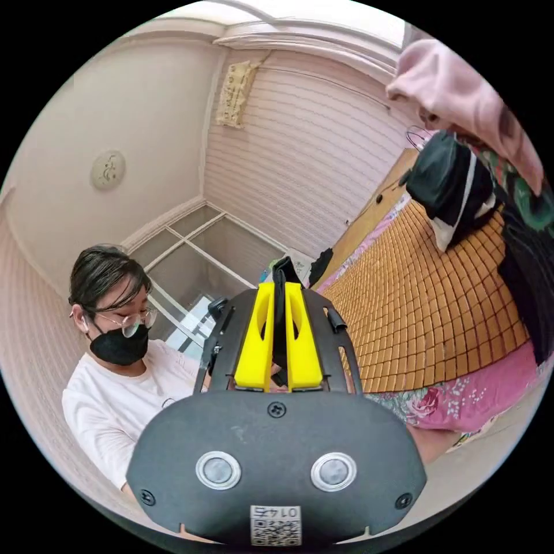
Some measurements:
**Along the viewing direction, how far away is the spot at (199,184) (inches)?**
95.4

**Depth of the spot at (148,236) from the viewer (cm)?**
201.1

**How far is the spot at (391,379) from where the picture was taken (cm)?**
28.2

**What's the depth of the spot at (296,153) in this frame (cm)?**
156.9

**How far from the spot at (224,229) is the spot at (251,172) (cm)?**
106.7

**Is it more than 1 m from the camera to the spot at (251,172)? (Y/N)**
Y

